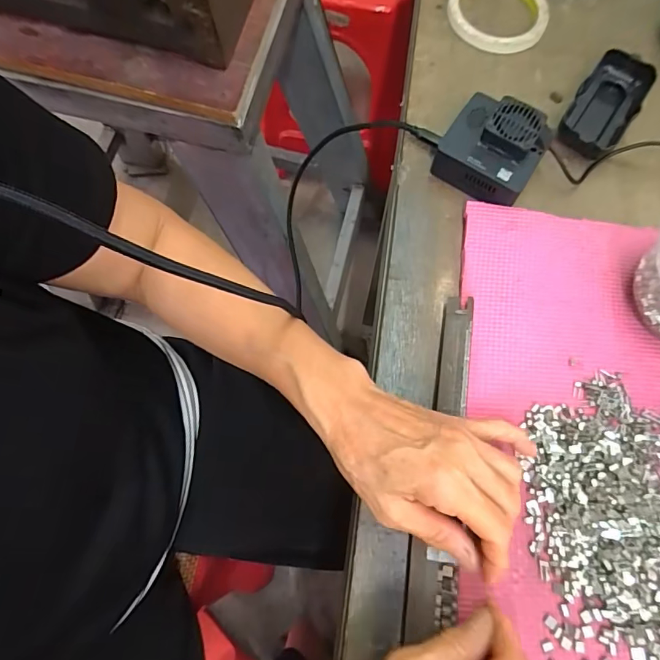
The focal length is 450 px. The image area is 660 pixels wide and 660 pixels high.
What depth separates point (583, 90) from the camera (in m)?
0.391

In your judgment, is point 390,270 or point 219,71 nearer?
point 390,270

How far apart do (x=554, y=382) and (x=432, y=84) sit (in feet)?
0.940

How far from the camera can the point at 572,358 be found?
32.8 cm

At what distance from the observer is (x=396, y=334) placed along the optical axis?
13.67 inches

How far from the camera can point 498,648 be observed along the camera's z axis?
0.227 metres

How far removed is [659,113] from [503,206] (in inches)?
7.39

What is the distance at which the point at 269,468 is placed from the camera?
570 millimetres

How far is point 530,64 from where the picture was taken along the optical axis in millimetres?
421

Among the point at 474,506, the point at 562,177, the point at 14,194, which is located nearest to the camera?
the point at 14,194

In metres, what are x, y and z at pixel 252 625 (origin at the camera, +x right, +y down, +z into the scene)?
(-0.152, 0.582, 0.884)

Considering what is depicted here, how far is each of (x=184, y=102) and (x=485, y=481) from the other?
43.8 cm

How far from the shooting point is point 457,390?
31.3cm

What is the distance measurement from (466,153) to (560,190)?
9.8cm

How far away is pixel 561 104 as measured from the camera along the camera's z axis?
1.350 feet

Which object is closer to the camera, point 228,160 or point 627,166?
point 627,166

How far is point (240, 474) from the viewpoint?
1.858 ft

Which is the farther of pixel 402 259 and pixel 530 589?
pixel 402 259

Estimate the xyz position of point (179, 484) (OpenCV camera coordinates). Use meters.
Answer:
(-0.138, 0.144, 0.422)

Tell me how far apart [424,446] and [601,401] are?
16.0 centimetres

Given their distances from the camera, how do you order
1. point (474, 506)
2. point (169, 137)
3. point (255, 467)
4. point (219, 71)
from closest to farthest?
point (474, 506) < point (219, 71) < point (169, 137) < point (255, 467)

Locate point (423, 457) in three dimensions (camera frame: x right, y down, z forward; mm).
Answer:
(53, 71, 245)

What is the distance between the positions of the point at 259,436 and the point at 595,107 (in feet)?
1.690
